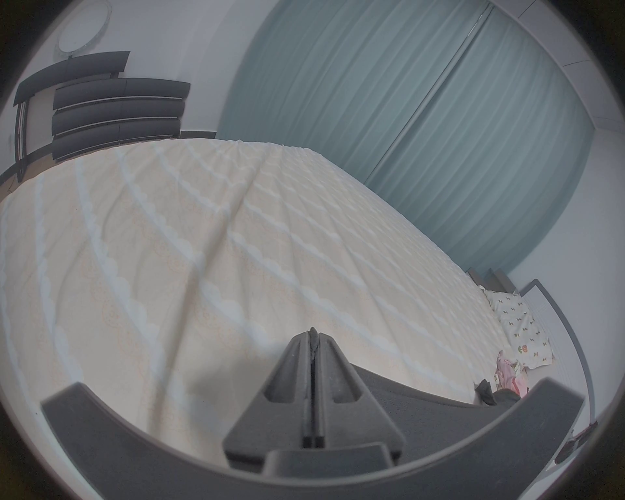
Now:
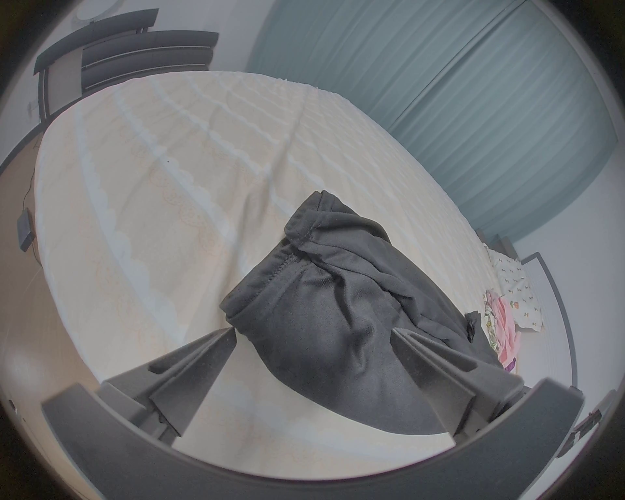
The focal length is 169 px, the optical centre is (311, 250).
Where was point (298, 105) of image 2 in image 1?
[240, 183]
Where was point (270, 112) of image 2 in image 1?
[174, 221]
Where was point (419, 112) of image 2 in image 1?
[399, 156]
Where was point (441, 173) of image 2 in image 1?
[427, 217]
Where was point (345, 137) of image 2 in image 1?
[311, 231]
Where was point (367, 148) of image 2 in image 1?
[346, 237]
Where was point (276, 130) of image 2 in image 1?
[164, 285]
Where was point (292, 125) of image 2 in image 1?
[204, 250]
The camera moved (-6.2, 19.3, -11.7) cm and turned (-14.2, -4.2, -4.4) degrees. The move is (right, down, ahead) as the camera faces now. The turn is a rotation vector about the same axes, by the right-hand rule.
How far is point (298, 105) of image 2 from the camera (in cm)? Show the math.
In image 1: (240, 183)
Lens distortion: too large to triangulate
Depth by eye ≈ 37.0 cm
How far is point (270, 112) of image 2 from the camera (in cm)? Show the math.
In image 1: (174, 221)
Lens distortion: too large to triangulate
Depth by eye ≈ 28.1 cm
